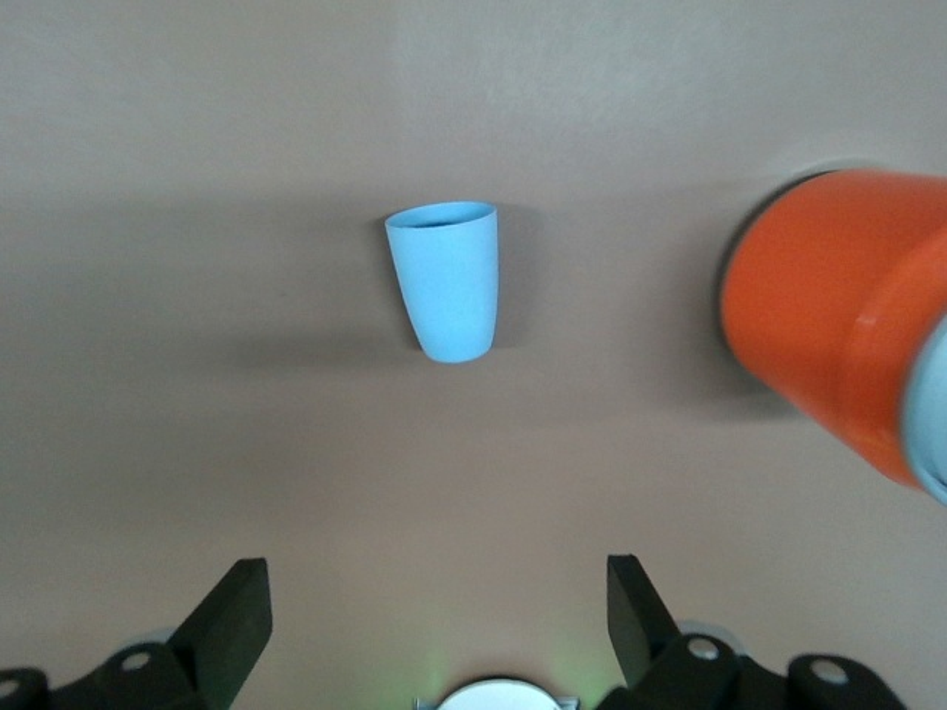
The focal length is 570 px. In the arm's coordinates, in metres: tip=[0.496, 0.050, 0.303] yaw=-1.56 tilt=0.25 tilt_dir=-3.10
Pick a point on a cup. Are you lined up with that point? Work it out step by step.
Cup: pixel (446, 280)
Going straight down, the gripper lands at: (455, 311)
Offset right in the picture ≈ -0.006 m
Offset up in the picture ≈ 0.024 m
Picture right, in the arm's axes = (cos(yaw), sin(yaw)) = (cos(-1.56), sin(-1.56)) = (0.011, -1.000)
Picture up, in the arm's axes = (-sin(yaw), cos(yaw)) = (1.000, 0.011)
Move = offset right * picture right + offset up * picture up = -0.006 * (0.011, -1.000) + 0.024 * (1.000, 0.011) = (0.024, 0.006) m
Goal = tip + move = (0.496, 0.050) + (0.024, 0.006) = (0.520, 0.056) m
Length of the move = sqrt(0.024^2 + 0.006^2) = 0.025 m
Lined up (within 0.02 m)? 0.025 >= 0.02, so no
